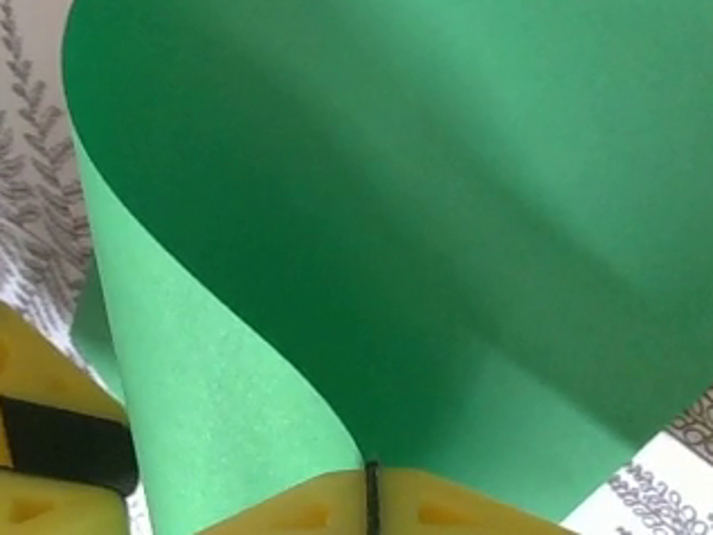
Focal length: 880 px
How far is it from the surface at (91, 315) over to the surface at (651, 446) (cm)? Approx. 12.4 centimeters
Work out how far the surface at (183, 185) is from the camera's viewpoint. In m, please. Approx. 0.123 meters
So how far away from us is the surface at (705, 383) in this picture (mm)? Approx. 95 millimeters
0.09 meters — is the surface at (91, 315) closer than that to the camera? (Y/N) N
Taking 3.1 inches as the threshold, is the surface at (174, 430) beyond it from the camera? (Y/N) Y
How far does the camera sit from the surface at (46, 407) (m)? Approx. 0.140 meters
